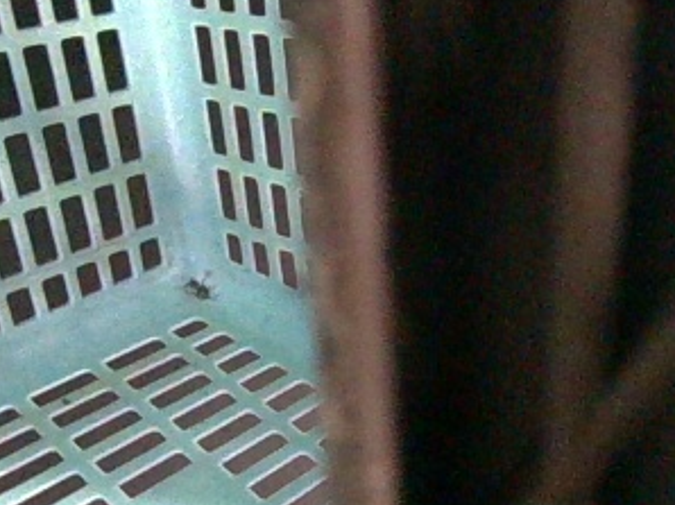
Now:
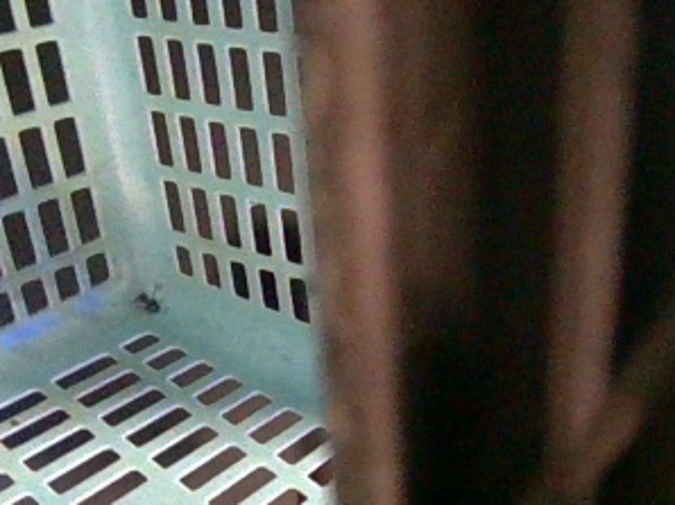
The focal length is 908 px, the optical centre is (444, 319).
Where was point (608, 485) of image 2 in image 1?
on the gripper
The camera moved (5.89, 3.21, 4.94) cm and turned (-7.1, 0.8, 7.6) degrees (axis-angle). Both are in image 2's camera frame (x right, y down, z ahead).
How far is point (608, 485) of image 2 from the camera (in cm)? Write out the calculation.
Same point in image 1: it moves with the camera, so can't triangulate
Depth by eye: about 5.7 cm
